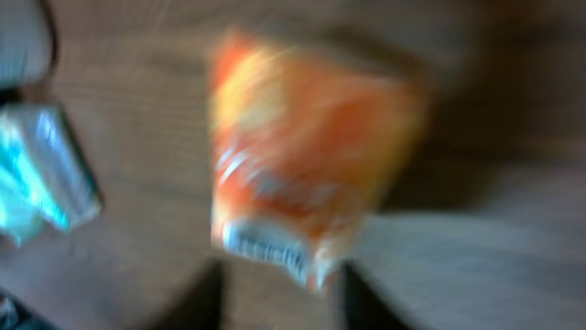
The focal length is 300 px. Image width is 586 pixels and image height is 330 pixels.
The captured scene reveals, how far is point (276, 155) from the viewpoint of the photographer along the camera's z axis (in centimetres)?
8.7

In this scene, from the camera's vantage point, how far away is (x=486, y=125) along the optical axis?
3.06 inches

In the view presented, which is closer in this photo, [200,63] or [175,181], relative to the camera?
[200,63]

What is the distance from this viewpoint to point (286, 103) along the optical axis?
0.275 feet

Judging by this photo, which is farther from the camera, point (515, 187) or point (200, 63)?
point (200, 63)

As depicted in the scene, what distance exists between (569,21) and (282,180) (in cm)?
7.6

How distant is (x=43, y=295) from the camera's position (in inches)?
17.23

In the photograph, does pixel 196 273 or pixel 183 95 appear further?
pixel 196 273

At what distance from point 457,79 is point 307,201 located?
0.053m

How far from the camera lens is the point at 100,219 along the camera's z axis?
0.221 metres

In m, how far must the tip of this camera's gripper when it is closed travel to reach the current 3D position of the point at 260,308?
0.089

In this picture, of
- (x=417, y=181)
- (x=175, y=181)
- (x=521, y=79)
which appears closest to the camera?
(x=521, y=79)

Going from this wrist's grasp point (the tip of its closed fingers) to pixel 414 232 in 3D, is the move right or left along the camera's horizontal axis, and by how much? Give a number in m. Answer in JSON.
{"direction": "right", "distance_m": 0.043}

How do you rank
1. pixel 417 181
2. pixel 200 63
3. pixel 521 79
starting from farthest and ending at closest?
1. pixel 200 63
2. pixel 417 181
3. pixel 521 79

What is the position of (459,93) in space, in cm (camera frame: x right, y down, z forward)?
(4.4, -1.9, 7.8)

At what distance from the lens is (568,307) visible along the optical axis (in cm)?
8.8

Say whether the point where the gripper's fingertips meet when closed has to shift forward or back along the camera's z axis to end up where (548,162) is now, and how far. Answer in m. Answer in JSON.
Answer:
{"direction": "back", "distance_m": 0.020}

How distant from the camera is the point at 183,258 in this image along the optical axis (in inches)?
7.29

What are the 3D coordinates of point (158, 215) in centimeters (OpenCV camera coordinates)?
(-7.9, 3.1, 17.7)

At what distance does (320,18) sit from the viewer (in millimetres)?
86

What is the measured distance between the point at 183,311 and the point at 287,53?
6.9cm

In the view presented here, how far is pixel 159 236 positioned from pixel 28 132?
9.3 centimetres

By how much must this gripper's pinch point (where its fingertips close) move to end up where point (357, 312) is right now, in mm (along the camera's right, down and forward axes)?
(14, -3, -32)

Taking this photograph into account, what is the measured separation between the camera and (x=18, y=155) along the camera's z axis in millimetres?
169

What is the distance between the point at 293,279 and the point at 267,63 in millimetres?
103

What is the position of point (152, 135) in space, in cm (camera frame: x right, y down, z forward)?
(-6.8, -1.4, 14.7)

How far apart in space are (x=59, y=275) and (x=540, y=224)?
1.464 ft
